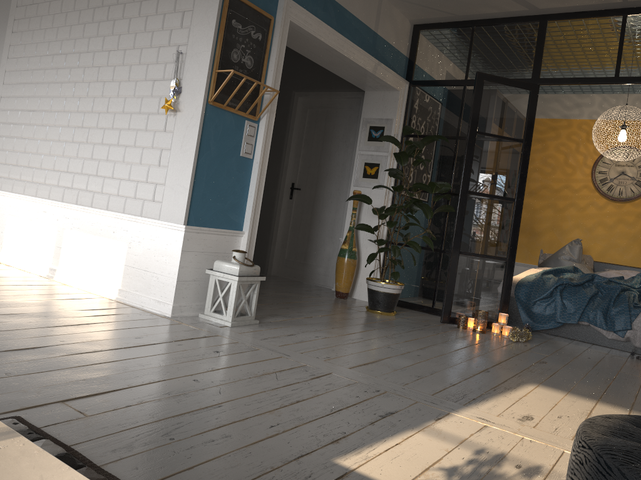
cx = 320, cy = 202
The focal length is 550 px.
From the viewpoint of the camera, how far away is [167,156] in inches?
146

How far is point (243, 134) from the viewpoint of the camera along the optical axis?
3.94m

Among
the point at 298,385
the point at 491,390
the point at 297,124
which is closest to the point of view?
the point at 298,385

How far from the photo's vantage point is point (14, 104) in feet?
16.0

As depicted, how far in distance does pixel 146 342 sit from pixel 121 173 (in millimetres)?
1544

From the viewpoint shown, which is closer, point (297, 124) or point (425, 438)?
point (425, 438)

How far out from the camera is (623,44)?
4.83 metres

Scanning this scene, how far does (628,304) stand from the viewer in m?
4.95

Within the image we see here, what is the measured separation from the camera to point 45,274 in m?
4.34

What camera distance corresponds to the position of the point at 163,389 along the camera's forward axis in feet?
7.19

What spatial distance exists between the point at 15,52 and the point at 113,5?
1381mm

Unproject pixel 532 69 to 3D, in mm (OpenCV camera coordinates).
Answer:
(2003, -1261, 5236)

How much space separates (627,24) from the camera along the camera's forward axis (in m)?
4.83

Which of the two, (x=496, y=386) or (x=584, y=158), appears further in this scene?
(x=584, y=158)

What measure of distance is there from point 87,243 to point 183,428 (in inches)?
104

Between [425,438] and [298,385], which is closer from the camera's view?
[425,438]

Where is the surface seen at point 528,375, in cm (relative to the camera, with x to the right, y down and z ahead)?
(128, 107, 342)

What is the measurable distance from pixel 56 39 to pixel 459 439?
4.35 m

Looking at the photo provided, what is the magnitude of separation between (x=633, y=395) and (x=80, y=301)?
350 centimetres

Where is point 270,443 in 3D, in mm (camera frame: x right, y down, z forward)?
(-167, 802, 1838)

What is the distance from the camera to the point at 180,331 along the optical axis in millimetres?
3193

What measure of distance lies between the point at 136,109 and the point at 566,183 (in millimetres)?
5806

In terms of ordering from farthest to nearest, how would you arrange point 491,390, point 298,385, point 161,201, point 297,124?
point 297,124 > point 161,201 > point 491,390 > point 298,385
